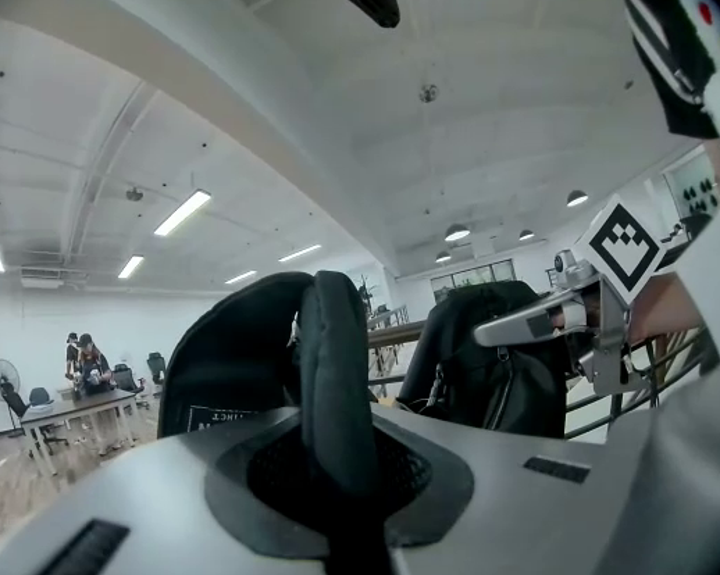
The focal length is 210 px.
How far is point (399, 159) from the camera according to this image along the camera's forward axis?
142.81 inches

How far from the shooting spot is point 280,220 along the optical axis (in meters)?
4.728

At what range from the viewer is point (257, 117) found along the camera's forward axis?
0.820 meters

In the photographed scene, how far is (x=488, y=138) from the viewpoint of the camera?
3.276 metres

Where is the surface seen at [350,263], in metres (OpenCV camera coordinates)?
(-0.265, -0.731, 6.228)

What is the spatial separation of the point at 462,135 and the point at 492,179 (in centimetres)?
202.6

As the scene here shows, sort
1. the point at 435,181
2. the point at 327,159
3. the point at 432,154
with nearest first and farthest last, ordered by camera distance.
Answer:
the point at 327,159
the point at 432,154
the point at 435,181

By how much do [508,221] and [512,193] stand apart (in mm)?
1622

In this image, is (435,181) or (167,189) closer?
(167,189)

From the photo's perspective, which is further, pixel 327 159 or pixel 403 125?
pixel 403 125

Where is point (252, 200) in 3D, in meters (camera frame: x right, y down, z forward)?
(-2.067, -1.728, 3.626)

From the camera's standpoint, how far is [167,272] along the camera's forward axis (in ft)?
13.824

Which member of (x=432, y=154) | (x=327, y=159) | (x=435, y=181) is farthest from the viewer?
(x=435, y=181)

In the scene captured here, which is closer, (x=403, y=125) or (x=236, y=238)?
(x=403, y=125)

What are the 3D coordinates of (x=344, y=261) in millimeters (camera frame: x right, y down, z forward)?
(-476, -779, 6263)

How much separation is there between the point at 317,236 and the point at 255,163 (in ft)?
10.677

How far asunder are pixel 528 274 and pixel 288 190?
25.497ft

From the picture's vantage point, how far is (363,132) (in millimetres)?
2823

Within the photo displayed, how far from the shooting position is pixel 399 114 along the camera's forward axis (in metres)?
2.593

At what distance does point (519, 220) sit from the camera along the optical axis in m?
6.370

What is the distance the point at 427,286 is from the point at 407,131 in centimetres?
462.9

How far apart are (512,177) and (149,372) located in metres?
10.338

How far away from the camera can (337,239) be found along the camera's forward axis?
6101 millimetres
